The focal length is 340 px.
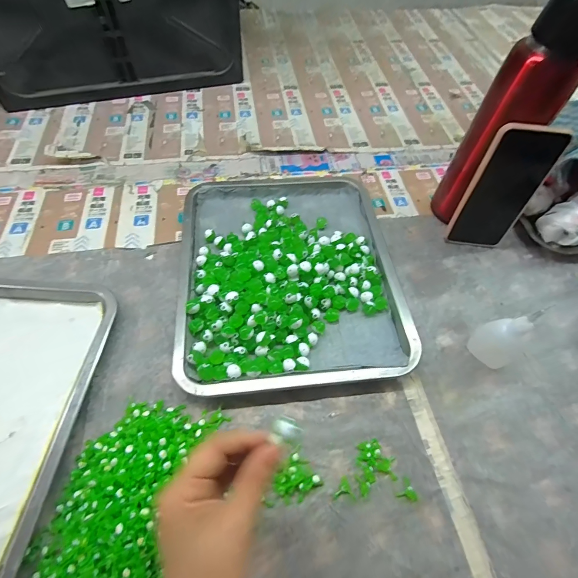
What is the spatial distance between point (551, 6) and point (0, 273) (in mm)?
647

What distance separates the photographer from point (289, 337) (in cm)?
37.3

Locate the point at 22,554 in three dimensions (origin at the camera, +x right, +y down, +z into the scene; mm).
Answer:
(-205, 204, 259)

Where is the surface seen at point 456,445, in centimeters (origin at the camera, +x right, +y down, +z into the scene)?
(16.3, 15.3, 33.0)

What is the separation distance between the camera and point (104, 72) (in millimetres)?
591

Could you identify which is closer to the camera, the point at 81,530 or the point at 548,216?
the point at 81,530

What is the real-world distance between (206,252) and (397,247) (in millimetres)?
259

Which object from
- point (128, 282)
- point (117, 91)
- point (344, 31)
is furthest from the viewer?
point (344, 31)

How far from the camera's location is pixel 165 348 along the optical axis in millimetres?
371

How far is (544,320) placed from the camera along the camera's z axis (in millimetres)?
407

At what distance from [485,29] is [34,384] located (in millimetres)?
1182

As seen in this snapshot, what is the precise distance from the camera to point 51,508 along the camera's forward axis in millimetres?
285

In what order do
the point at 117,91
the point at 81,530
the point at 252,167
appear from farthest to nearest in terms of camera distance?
the point at 117,91
the point at 252,167
the point at 81,530

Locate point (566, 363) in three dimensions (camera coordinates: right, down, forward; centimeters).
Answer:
(31.4, 8.5, 38.3)

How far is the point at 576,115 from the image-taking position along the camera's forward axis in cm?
51.1

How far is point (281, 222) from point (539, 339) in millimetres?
346

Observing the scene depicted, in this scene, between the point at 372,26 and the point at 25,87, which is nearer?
the point at 25,87

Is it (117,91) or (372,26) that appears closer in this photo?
(117,91)

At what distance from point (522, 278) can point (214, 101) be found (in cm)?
59.5

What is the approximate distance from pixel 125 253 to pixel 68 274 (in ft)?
0.228

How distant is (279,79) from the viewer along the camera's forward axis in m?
0.687

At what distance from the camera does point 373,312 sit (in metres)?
0.399

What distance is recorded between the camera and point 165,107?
0.618 meters
